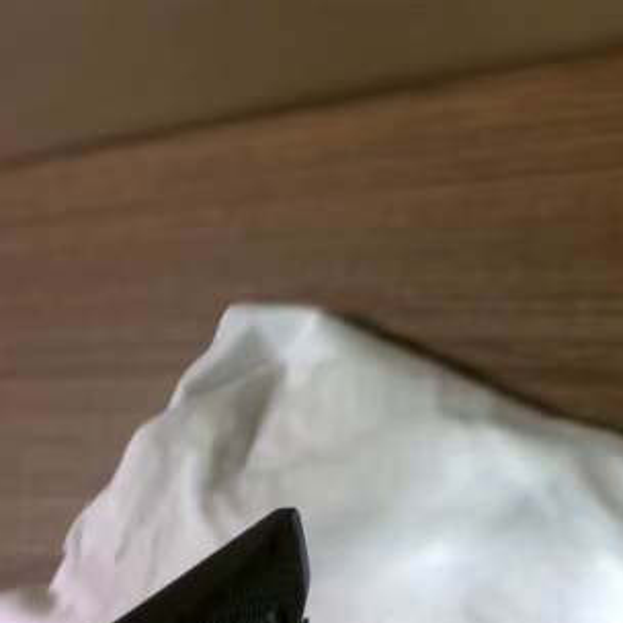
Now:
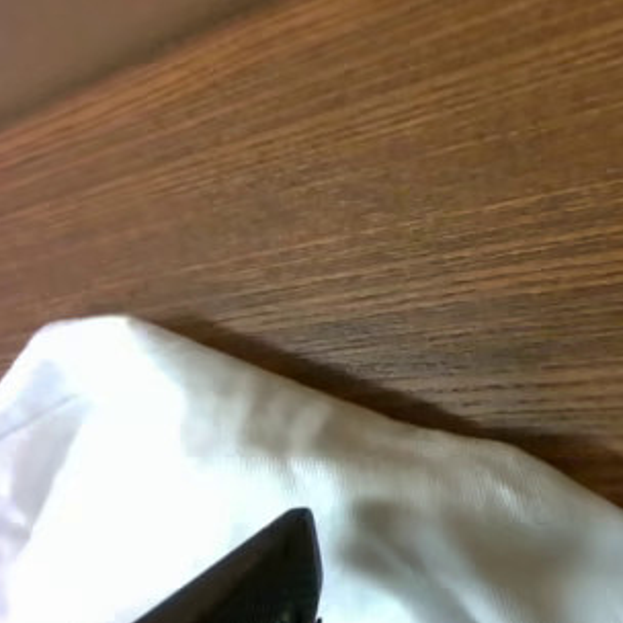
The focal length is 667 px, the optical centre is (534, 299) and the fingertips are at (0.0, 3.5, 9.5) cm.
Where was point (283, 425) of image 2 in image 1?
[463, 405]
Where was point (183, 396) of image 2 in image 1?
[377, 373]
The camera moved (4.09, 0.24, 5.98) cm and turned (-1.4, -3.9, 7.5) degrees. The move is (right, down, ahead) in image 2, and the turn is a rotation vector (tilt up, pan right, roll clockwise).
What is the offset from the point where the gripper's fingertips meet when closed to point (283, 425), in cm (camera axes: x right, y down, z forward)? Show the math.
Match in image 1: (463, 405)
Lens distortion: small
Corrected for the turn = (463, 405) rotated by (1.4, 3.9, -7.5) degrees = (522, 393)
Shift in x = 522 - 283 = 239 px
Pixels from centre = 522 - 534 = -12 px
Depth = (focal length * move right - pixels from centre * move ahead) / shift = (667 * 4.09 - (-12) * 5.98) / 239 = (2728.03 - (-71.76)) / 239 = 2799.79 / 239 = 11.7 cm
Right of the camera = (x - centre x) * depth / focal length = (283 - 534) * 11.7 / 667 = -4.4 cm
Down from the camera = (y - centre y) * depth / focal length = (425 - 299) * 11.7 / 667 = 2.2 cm
Offset = (right, down, depth) - fingertips = (-4.4, 2.2, 11.7) - (0.0, 3.5, 9.5) = (-4.4, -1.3, 2.2) cm
Between the fingers? no
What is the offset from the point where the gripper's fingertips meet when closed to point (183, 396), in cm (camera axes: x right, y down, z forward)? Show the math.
Match in image 1: (377, 373)
Lens distortion: small
Corrected for the turn = (377, 373) rotated by (1.4, 3.9, -7.5) degrees = (434, 372)
Shift in x = 434 - 183 = 251 px
Pixels from centre = 434 - 534 = -100 px
Depth = (focal length * move right - pixels from centre * move ahead) / shift = (667 * 4.09 - (-100) * 5.98) / 251 = (2728.03 - (-598)) / 251 = 3326.03 / 251 = 13.3 cm
Right of the camera = (x - centre x) * depth / focal length = (183 - 534) * 13.3 / 667 = -7.0 cm
Down from the camera = (y - centre y) * depth / focal length = (396 - 299) * 13.3 / 667 = 1.9 cm
Offset = (right, down, depth) - fingertips = (-7.0, 1.9, 13.3) - (0.0, 3.5, 9.5) = (-7.0, -1.6, 3.8) cm
Between the fingers? no
